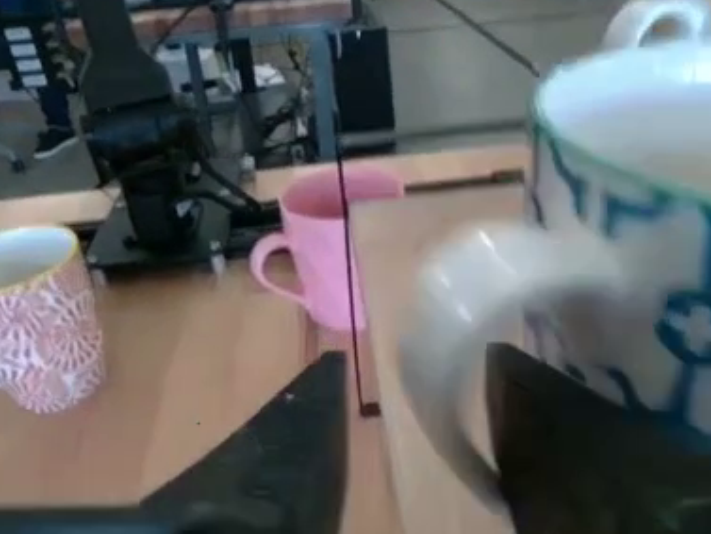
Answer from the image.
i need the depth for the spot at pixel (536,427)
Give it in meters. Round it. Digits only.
0.08
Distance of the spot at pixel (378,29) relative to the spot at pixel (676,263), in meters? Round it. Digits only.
2.55
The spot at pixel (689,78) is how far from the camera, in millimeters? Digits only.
133
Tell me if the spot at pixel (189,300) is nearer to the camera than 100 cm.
Yes.
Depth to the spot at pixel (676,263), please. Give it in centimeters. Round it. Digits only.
7
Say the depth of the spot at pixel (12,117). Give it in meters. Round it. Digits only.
3.53
